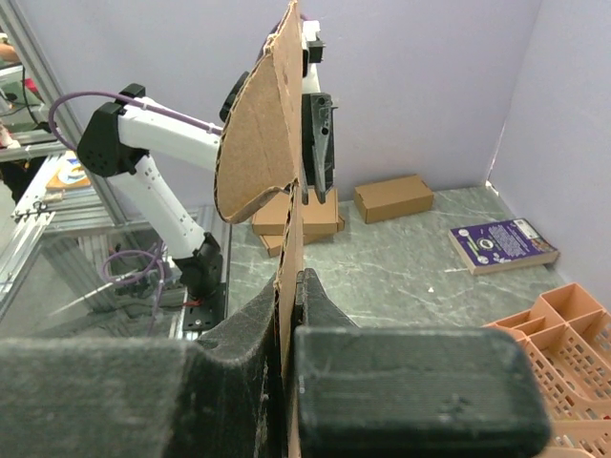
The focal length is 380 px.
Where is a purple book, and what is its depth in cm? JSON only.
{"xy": [503, 245], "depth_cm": 85.3}
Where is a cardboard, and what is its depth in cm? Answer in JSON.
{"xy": [404, 196], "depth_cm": 95.2}
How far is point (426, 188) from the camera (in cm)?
97.1
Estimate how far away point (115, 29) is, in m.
0.712
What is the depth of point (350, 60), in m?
0.808
